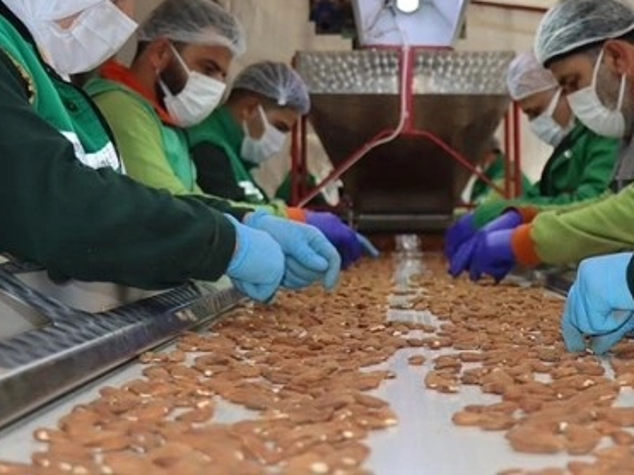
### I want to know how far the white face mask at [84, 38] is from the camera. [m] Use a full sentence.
Seen from the camera, the white face mask at [84, 38] lies at a depth of 1.725 m.

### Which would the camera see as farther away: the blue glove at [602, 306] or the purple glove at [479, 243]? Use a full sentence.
Comparing how far the blue glove at [602, 306] and the purple glove at [479, 243] are from the camera, the farther is the purple glove.

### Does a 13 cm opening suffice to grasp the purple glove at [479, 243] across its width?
Yes

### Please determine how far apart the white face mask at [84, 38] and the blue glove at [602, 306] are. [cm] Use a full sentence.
A straight line from the white face mask at [84, 38] to the blue glove at [602, 306] would be 73.2 cm long.

